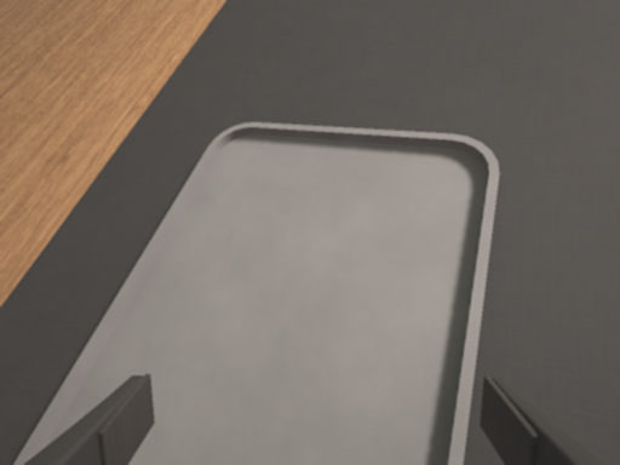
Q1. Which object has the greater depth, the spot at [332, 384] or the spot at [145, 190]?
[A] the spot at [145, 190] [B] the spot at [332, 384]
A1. A

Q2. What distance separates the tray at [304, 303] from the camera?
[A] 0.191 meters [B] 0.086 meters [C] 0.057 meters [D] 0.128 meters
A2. A

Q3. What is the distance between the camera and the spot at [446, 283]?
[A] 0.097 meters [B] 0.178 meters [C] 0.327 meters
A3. B

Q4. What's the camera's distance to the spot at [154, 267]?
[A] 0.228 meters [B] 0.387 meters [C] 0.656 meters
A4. A

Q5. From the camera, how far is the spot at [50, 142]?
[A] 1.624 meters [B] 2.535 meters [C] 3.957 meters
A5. A

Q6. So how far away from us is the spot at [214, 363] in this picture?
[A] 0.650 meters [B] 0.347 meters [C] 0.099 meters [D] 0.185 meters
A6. D

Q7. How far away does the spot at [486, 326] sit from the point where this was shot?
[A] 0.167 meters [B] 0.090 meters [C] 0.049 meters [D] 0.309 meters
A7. A

